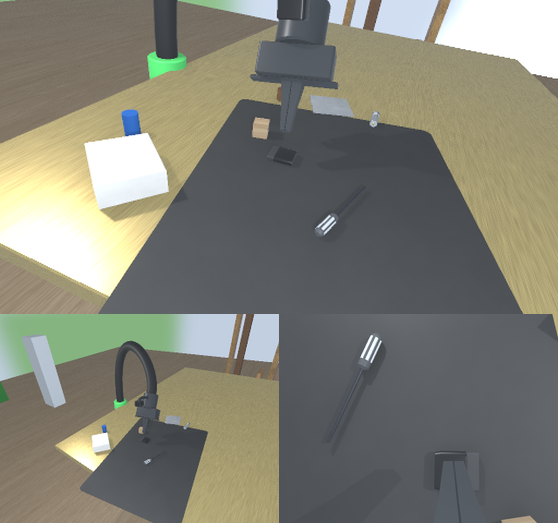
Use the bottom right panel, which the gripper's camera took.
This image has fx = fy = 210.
pixel (438, 386) further than 0.37 m from cam
A) No
B) Yes
A) No
Could you work out the distance between pixel (438, 386) and the plug at pixel (458, 456)?
A) 0.074 m
B) 0.132 m
A) 0.074 m
Depth reading at the plug at pixel (458, 456)?
A) 1.280 m
B) 0.186 m
C) 0.354 m
D) 0.673 m
B) 0.186 m
What is the direct line distance between pixel (521, 333) and pixel (444, 444)?
A) 0.029 m
B) 0.063 m
C) 0.137 m
D) 0.013 m
C) 0.137 m
Range to pixel (521, 333)?
A) 0.415 m
B) 0.097 m
C) 0.201 m
C) 0.201 m
